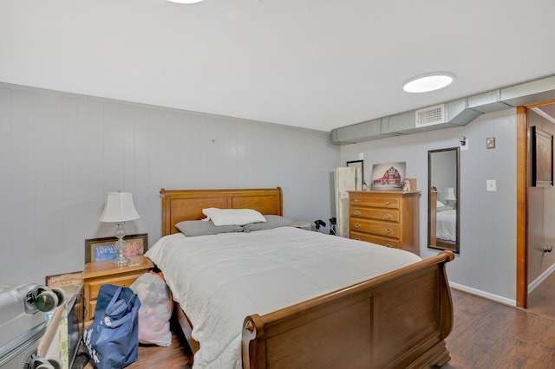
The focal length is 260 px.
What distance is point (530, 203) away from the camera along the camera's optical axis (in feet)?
9.66

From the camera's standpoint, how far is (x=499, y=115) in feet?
9.34

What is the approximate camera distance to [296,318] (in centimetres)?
117

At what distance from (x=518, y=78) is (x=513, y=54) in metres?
0.59

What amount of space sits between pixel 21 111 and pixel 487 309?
493 cm

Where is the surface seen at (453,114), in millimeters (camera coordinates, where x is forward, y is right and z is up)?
(2896, 1930, 767)

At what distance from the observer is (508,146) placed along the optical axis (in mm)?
2773

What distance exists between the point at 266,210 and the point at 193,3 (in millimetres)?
2845

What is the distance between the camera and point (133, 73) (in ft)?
7.10

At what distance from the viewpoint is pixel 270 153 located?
13.1 feet

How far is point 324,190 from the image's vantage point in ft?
15.1

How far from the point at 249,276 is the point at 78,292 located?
3.44ft

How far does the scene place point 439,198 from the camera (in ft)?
11.2

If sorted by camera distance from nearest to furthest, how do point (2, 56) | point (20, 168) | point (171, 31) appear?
1. point (171, 31)
2. point (2, 56)
3. point (20, 168)

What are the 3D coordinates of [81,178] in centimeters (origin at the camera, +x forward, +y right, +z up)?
(269, -199, 6)

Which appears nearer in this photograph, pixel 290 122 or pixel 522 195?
pixel 522 195

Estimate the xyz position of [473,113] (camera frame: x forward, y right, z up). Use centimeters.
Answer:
(292, 216, 78)

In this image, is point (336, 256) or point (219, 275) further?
point (336, 256)

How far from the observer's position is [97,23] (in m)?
1.49

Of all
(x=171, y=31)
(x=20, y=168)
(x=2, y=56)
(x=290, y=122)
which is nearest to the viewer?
(x=171, y=31)

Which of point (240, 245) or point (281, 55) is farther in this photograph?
point (240, 245)

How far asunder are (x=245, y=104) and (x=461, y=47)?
205cm

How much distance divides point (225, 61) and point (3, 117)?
84.2 inches
